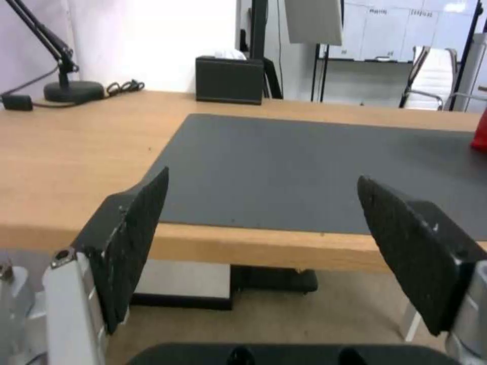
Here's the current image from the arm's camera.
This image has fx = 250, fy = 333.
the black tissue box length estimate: 19.9 centimeters
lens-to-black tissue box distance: 73.5 centimeters
